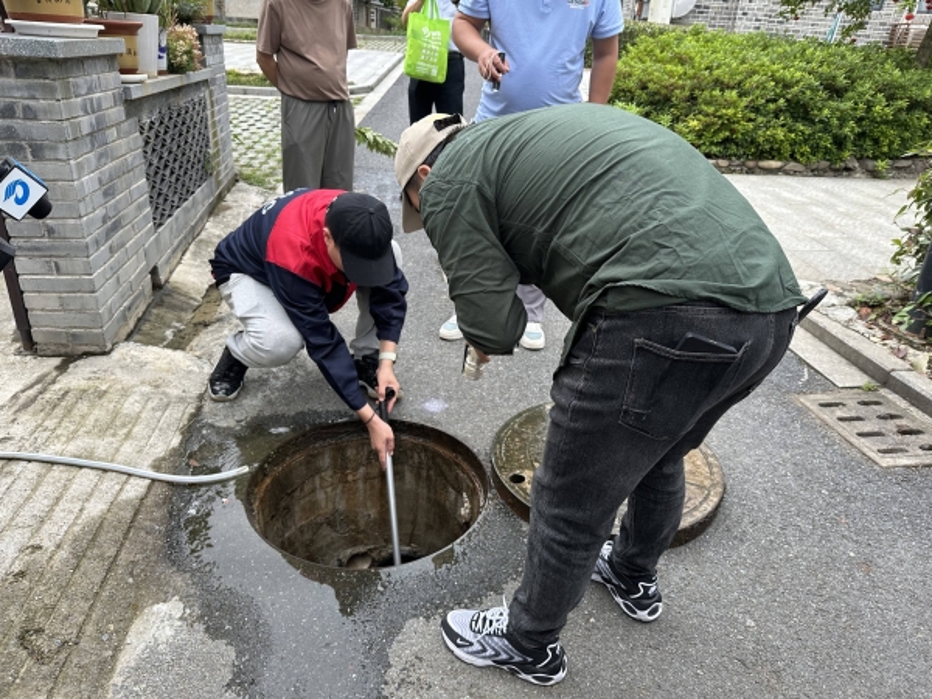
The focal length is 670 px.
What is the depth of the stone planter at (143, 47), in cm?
380.7
